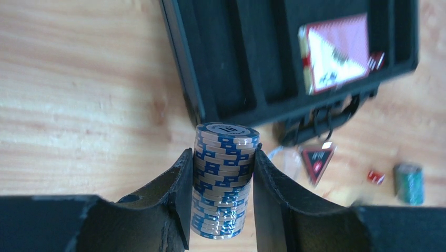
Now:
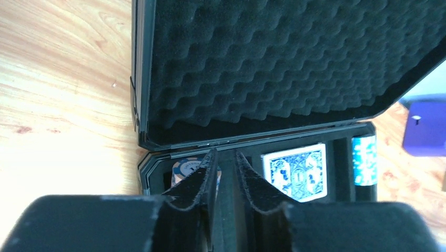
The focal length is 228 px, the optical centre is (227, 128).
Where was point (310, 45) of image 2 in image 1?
out of view
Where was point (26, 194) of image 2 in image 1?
out of view
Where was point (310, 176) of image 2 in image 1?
out of view
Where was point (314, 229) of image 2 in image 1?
on the gripper
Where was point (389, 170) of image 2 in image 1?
[429, 3]
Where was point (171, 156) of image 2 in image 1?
moved
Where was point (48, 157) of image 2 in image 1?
out of view
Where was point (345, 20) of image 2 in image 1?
out of view
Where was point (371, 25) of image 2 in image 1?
out of view
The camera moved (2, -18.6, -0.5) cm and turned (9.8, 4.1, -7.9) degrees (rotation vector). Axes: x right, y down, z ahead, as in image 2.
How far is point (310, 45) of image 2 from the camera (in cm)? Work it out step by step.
Same point in image 1: out of view, so can't triangulate
Depth ≈ 18.8 cm
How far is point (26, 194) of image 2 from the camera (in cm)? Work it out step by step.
Same point in image 1: out of view, so can't triangulate
Depth ≈ 19.3 cm
